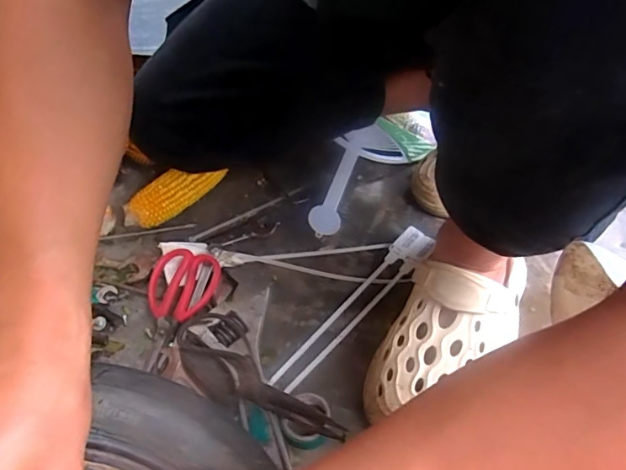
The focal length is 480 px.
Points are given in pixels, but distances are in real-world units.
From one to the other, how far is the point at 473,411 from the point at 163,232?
51.2cm

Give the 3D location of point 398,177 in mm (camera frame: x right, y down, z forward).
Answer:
(124, -83, 697)

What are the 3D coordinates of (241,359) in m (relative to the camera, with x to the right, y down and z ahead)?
(-0.073, 0.126, 0.490)

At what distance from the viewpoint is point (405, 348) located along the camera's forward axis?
17.75 inches

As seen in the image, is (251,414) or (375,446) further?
(251,414)

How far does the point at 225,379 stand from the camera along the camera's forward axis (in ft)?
1.640

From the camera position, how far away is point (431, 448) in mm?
202

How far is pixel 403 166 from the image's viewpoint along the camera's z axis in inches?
27.64

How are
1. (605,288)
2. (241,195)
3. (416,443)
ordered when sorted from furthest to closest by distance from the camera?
1. (241,195)
2. (605,288)
3. (416,443)

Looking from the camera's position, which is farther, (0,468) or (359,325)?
(359,325)

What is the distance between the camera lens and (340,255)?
603mm

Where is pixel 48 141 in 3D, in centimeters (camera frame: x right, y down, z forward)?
(-15.6, -5.5, 28.5)

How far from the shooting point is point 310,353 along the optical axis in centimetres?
51.4

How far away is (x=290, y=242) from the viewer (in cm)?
62.0

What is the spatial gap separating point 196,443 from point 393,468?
16.9cm

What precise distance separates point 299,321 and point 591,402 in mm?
390

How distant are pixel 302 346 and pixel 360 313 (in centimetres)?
7.4

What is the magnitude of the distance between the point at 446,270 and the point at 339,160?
0.904 ft

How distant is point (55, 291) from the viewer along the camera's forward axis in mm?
270

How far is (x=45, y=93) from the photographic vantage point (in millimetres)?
285

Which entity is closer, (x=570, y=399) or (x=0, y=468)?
(x=570, y=399)

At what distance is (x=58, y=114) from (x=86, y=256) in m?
0.087

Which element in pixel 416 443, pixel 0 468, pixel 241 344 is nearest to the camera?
pixel 416 443
